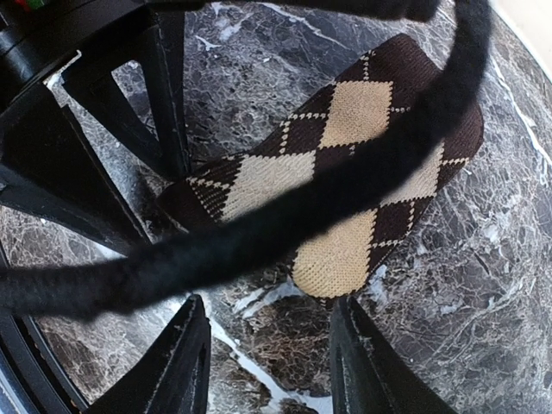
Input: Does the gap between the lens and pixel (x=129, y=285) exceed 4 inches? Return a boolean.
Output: True
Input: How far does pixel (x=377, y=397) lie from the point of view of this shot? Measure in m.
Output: 0.044 meters
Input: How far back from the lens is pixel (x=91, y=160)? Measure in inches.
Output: 2.6 inches
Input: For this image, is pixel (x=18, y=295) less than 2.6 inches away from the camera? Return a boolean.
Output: False
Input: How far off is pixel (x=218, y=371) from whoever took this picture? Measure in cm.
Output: 12.7 centimeters
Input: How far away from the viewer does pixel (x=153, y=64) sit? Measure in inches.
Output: 3.6 inches
